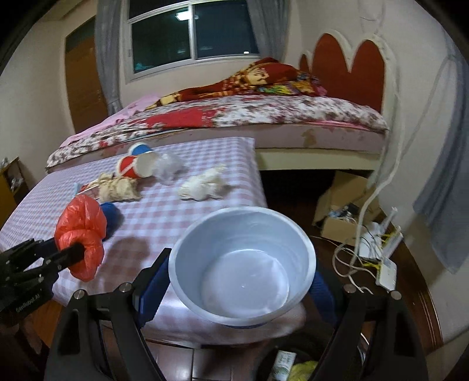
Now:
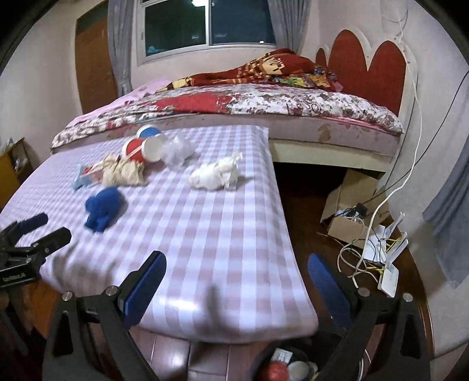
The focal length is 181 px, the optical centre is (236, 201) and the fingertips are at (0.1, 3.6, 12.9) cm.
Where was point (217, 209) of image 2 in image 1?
[206, 218]
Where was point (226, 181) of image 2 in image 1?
[211, 191]
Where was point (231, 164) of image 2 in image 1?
[216, 175]
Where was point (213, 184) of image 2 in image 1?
[201, 194]
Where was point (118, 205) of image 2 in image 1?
[115, 219]
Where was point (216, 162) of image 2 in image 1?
[202, 174]
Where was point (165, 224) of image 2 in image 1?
[159, 233]
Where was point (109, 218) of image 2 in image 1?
[107, 231]
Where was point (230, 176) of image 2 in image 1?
[215, 186]
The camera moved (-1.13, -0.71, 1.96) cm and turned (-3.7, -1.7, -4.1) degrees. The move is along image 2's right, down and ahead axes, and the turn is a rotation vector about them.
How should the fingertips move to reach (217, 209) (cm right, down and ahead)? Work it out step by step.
Same point in image 1: (206, 218)
Lens distortion: small
Corrected for the turn = (206, 218) rotated by (3.7, 1.7, 4.1) degrees = (211, 204)
Parallax in x = 211 - 217 = -6 px, too small to triangulate
Depth: about 24.6 cm
Right of the camera = (x - centre x) * depth / focal length = (217 - 236) * 24.6 / 181 = -2.6 cm
Down from the camera = (y - centre y) * depth / focal length = (209 - 201) * 24.6 / 181 = 1.1 cm
From the fingertips = (right, down, depth) - fingertips = (-2.6, 1.1, 24.6) - (0.1, 3.6, 12.9) = (-2.7, -2.5, 11.7) cm
Between the fingers? no
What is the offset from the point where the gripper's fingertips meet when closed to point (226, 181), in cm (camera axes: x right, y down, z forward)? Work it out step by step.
Same point in image 1: (211, 191)
Lens distortion: small
Corrected for the turn = (211, 191) rotated by (3.7, 1.7, 4.1) degrees = (218, 178)
Parallax in x = 218 - 226 = -8 px, too small to triangulate
Depth: about 26.3 cm
Right of the camera = (x - centre x) * depth / focal length = (226 - 236) * 26.3 / 181 = -1.5 cm
Down from the camera = (y - centre y) * depth / focal length = (181 - 201) * 26.3 / 181 = -2.9 cm
From the fingertips = (right, down, depth) - fingertips = (-1.5, -2.9, 26.3) - (0.1, 3.6, 12.9) = (-1.6, -6.5, 13.4) cm
Between the fingers? no
